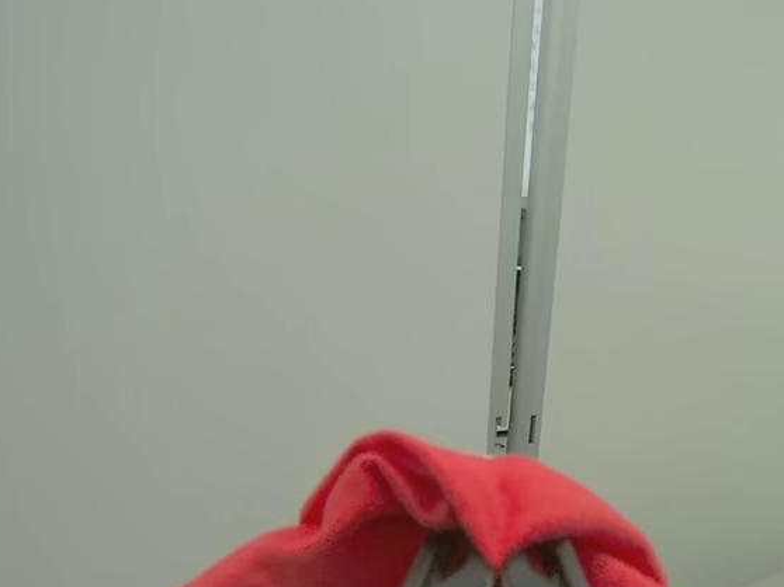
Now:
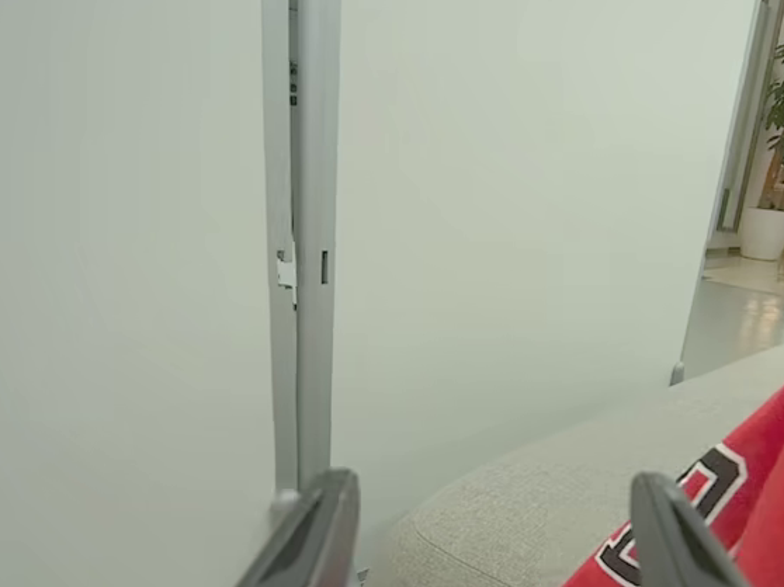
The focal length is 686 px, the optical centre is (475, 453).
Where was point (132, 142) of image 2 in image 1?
[396, 337]
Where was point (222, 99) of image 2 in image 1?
[464, 298]
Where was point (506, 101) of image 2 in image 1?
[695, 278]
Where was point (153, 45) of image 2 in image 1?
[418, 263]
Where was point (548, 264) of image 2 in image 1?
[730, 416]
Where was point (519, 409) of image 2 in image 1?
[698, 552]
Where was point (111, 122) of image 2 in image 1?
[383, 323]
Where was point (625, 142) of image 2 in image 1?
out of view
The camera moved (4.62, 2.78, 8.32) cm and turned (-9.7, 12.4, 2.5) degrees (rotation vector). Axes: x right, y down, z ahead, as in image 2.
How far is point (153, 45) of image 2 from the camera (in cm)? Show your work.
Same point in image 1: (418, 263)
Lens distortion: too large to triangulate
Depth by eye ≈ 52.9 cm
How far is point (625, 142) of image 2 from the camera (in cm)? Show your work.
Same point in image 1: out of view, so can't triangulate
Depth by eye ≈ 108.0 cm
